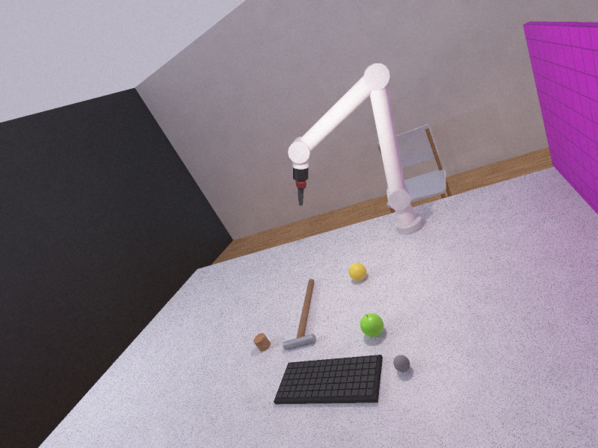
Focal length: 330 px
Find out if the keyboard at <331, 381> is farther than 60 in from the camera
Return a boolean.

False

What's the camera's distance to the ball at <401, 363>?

31.6 in.

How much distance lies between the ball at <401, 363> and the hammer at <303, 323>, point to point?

16.1 in.

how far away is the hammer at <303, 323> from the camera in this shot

44.8 in.

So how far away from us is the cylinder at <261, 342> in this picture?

44.6 in.

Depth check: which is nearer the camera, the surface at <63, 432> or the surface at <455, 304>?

The surface at <455, 304>.

